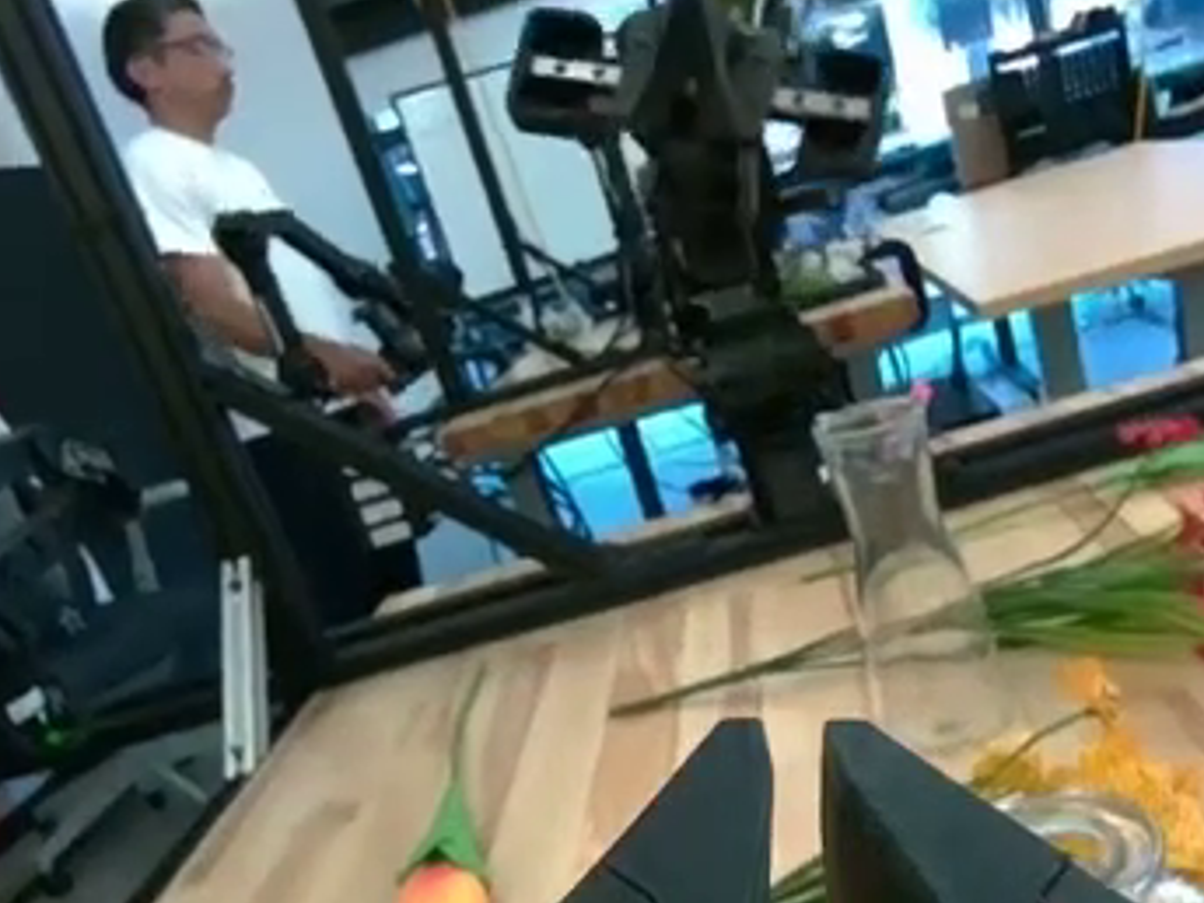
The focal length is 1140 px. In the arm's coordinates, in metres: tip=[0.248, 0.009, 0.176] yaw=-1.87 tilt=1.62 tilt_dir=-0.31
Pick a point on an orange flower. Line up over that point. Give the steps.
Orange flower: pixel (446, 894)
Spot straight below the gripper: below the picture
Offset right in the picture ≈ -0.164 m
Offset up in the picture ≈ 0.285 m
Picture right, in the arm's axes = (cos(yaw), sin(yaw)) = (cos(-1.87), sin(-1.87)) = (-0.295, -0.956)
Picture up, in the arm's axes = (-sin(yaw), cos(yaw)) = (0.956, -0.295)
Move = offset right × picture right + offset up × picture up = -0.164 × (-0.295, -0.956) + 0.285 × (0.956, -0.295) = (0.321, 0.073) m
New position = tip + move = (0.248, 0.009) + (0.321, 0.073) = (0.569, 0.082) m
Distance to move = √(0.321² + 0.073²) = 0.329 m
Lined up before the move (within 0.02 m)? 0.329 ≥ 0.02, so no
